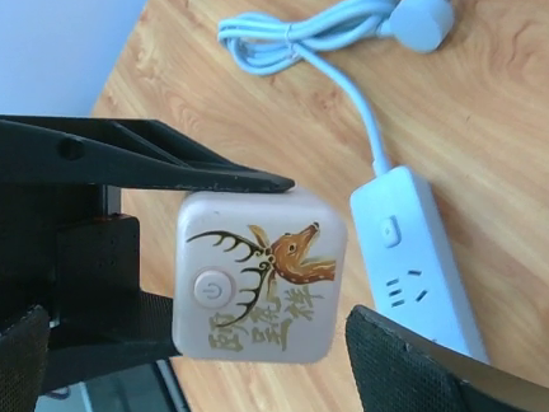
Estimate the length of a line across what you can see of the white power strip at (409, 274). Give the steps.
Actual size: about 4.8 cm
Endpoints: (371, 288), (454, 259)
Size in pixels = sqrt((454 - 371)^2 + (288 - 259)^2) = 88 px
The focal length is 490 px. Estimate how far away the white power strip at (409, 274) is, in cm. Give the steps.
Distance = focal length * actual size / size in pixels = 490 * 4.8 / 88 = 26.7 cm
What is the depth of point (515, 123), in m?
0.27
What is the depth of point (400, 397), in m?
0.11
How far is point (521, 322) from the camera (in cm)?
25.2
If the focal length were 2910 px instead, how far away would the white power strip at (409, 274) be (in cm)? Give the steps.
Distance = focal length * actual size / size in pixels = 2910 * 4.8 / 88 = 158.7 cm
